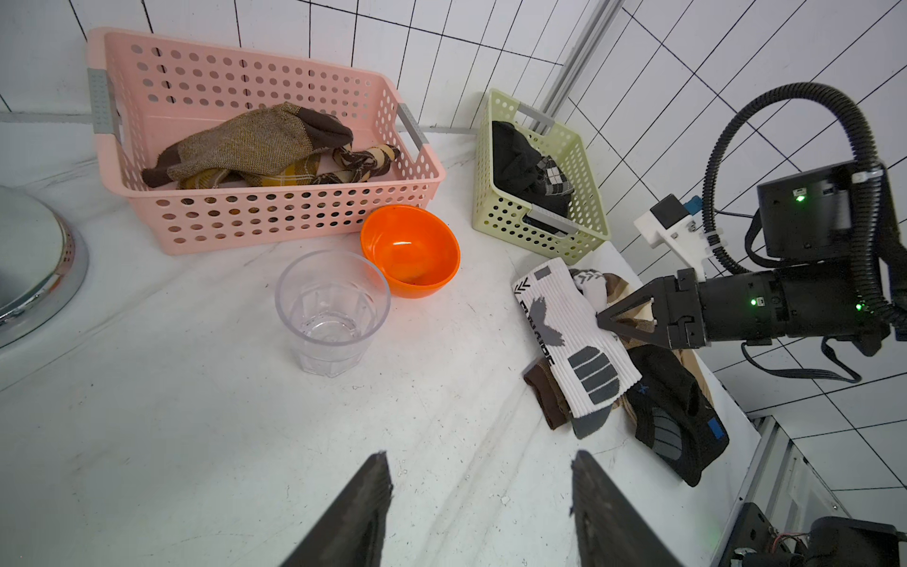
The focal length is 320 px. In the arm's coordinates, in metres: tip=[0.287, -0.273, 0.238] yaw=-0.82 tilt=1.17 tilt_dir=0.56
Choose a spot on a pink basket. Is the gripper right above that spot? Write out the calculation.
Pink basket: pixel (274, 221)
Where the gripper would land: (355, 516)
Offset right in the image: about -0.134 m
Offset up in the image: about 0.227 m
Image right, in the arm's axes = (cos(yaw), sin(yaw)) = (cos(-0.82), sin(-0.82)) = (0.682, -0.731)
Image up, in the arm's axes = (-sin(yaw), cos(yaw)) = (0.731, 0.682)
Move = offset right * image right + offset up * image up = -0.134 * (0.682, -0.731) + 0.227 * (0.731, 0.682) = (0.075, 0.253) m
Goal = tip + move = (0.287, -0.273) + (0.075, 0.253) = (0.362, -0.020) m
Length of the move = sqrt(0.075^2 + 0.253^2) = 0.264 m
Lined up (within 0.02 m)? 0.264 >= 0.02, so no
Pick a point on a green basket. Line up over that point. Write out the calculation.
Green basket: pixel (495, 196)
Where the gripper would land: (355, 516)
Offset right in the image: about 0.104 m
Offset up in the image: about 0.340 m
Image right, in the arm's axes = (cos(yaw), sin(yaw)) = (cos(-0.82), sin(-0.82)) = (0.682, -0.731)
Image up, in the arm's axes = (-sin(yaw), cos(yaw)) = (0.731, 0.682)
Move = offset right * image right + offset up * image up = 0.104 * (0.682, -0.731) + 0.340 * (0.731, 0.682) = (0.319, 0.156) m
Goal = tip + move = (0.287, -0.273) + (0.319, 0.156) = (0.606, -0.117) m
Length of the move = sqrt(0.319^2 + 0.156^2) = 0.355 m
Lined up before the move (within 0.02 m)? 0.355 >= 0.02, so no
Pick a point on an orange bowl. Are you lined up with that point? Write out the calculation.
Orange bowl: pixel (410, 251)
Where the gripper would land: (355, 516)
Offset right in the image: about 0.009 m
Offset up in the image: about 0.254 m
Image right, in the arm's axes = (cos(yaw), sin(yaw)) = (cos(-0.82), sin(-0.82)) = (0.682, -0.731)
Image up, in the arm's axes = (-sin(yaw), cos(yaw)) = (0.731, 0.682)
Move = offset right * image right + offset up * image up = 0.009 * (0.682, -0.731) + 0.254 * (0.731, 0.682) = (0.192, 0.167) m
Goal = tip + move = (0.287, -0.273) + (0.192, 0.167) = (0.479, -0.106) m
Length of the move = sqrt(0.192^2 + 0.167^2) = 0.254 m
Lined up (within 0.02 m)? 0.254 >= 0.02, so no
